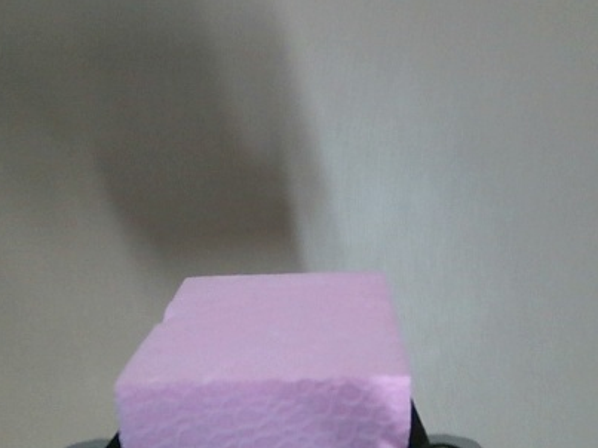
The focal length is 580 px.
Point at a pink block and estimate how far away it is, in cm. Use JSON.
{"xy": [263, 402], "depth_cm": 11.3}
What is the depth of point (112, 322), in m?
0.263
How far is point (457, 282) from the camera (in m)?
0.276
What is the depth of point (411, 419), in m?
0.131
